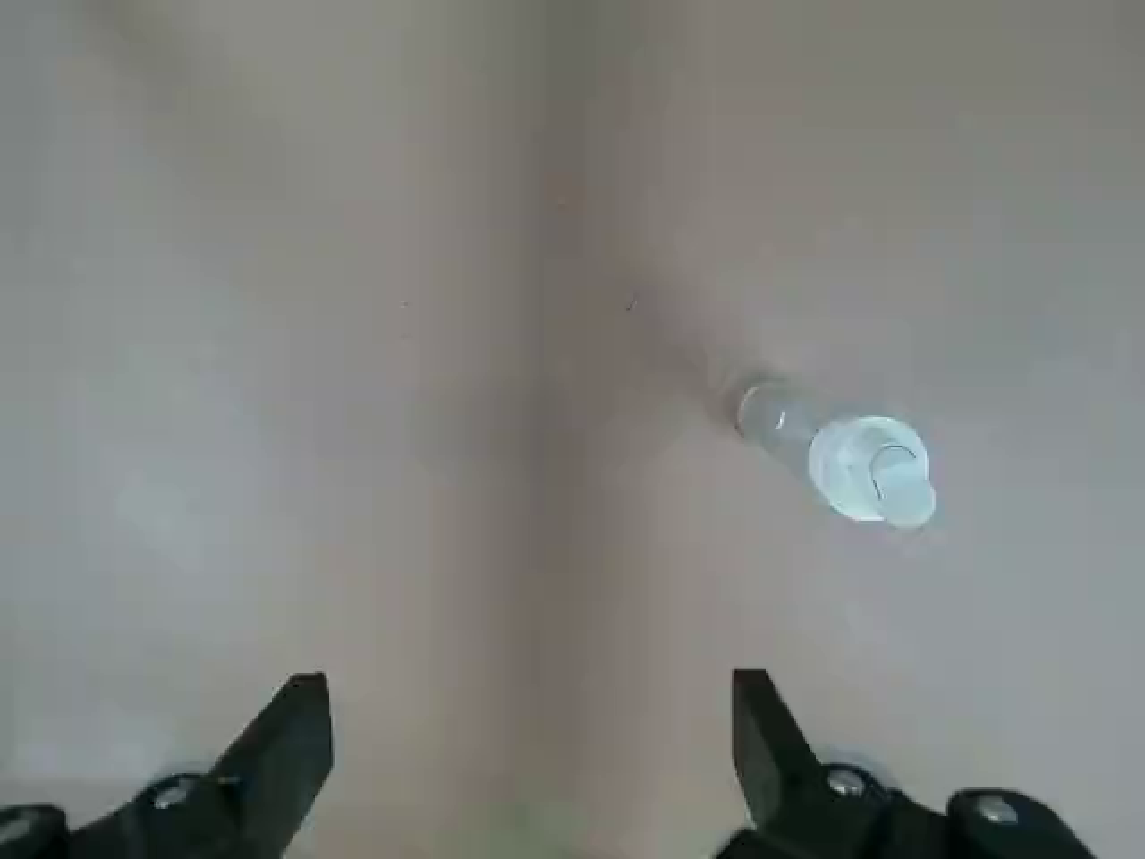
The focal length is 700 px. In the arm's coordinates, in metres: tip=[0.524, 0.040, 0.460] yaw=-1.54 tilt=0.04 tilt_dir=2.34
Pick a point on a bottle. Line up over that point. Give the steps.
Bottle: at (841, 457)
Spot straight below the gripper: (583, 420)
Offset right in the image ≈ 0.150 m
Offset up in the image ≈ 0.005 m (measured in the arm's xy plane; from this camera angle, the point appears below the landing spot)
Image right, in the arm's axes = (cos(yaw), sin(yaw)) = (cos(-1.54), sin(-1.54)) = (0.031, -1.000)
Image up, in the arm's axes = (-sin(yaw), cos(yaw)) = (1.000, 0.031)
Move = offset right × image right + offset up × image up = 0.150 × (0.031, -1.000) + 0.005 × (1.000, 0.031) = (0.010, -0.150) m
Goal = tip + move = (0.524, 0.040) + (0.010, -0.150) = (0.534, -0.110) m
Distance to move = √(0.010² + (-0.150)²) = 0.150 m
Lined up to begin with (within 0.02 m)? 0.150 ≥ 0.02, so no
